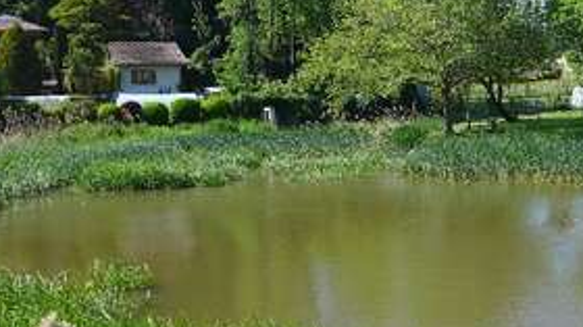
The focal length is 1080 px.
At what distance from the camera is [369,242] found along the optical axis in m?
14.8

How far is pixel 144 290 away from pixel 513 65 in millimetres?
18853

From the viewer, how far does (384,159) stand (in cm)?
2467

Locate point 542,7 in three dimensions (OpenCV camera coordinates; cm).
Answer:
(694, -434, 2962)

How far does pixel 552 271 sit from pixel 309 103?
2429 cm

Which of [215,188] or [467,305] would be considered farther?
[215,188]

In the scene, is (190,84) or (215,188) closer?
(215,188)

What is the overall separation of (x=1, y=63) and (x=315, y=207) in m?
29.2

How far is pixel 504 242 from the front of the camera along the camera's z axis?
1419 centimetres

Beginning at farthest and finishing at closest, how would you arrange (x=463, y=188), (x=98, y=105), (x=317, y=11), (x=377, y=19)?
(x=317, y=11)
(x=98, y=105)
(x=377, y=19)
(x=463, y=188)

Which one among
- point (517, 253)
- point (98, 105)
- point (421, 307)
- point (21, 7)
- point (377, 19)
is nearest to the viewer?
point (421, 307)

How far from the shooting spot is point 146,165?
22.4m

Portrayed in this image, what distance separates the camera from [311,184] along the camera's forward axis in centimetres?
2243

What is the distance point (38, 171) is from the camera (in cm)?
2139

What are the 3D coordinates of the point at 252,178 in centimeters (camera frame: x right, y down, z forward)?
(-82, 32, 2351)

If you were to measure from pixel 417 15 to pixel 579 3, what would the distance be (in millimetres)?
4180

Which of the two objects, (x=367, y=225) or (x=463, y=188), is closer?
(x=367, y=225)

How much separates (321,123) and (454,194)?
15.2 meters

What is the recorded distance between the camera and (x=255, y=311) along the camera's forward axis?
1042 cm

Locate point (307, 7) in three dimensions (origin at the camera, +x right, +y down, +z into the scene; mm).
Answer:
(723, -6798, 47775)

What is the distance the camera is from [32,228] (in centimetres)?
1696

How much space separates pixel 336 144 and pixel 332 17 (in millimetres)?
20165

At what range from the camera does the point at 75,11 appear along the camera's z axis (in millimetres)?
51380
